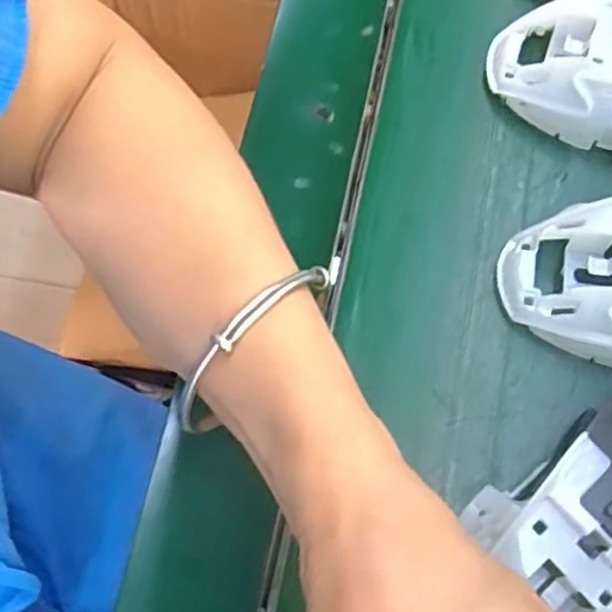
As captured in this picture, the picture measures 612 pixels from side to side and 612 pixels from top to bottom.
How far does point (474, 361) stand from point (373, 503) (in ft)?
0.386

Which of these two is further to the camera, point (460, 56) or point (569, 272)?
point (460, 56)

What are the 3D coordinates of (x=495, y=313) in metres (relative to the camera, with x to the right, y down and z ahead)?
(0.076, 0.003, 0.290)

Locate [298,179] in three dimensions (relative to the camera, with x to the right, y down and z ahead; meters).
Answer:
(-0.003, -0.054, 0.315)

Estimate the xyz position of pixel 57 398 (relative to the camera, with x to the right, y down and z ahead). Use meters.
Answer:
(-0.138, 0.052, 0.420)

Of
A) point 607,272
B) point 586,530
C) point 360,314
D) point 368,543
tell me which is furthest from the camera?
point 360,314

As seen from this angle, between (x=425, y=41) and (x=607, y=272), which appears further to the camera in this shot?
(x=425, y=41)

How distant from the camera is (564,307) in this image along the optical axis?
0.270m

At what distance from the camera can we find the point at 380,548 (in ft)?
0.562

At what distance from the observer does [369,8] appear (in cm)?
34.0

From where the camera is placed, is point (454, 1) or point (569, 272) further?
point (454, 1)

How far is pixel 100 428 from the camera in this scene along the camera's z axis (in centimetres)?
41.8

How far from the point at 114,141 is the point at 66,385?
208mm

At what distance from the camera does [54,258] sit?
3.567ft

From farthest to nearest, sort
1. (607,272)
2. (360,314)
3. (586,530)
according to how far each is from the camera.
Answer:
(360,314)
(607,272)
(586,530)

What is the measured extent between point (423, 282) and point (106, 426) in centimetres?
21.5

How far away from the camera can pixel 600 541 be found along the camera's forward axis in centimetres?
22.8

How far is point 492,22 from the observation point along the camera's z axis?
0.340 m

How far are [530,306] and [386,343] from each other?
5.8 centimetres

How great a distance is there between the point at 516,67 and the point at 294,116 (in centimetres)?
9.9

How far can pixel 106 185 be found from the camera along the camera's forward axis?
0.267m

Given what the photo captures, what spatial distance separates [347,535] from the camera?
17.6 centimetres

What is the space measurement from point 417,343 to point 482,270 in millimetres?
41
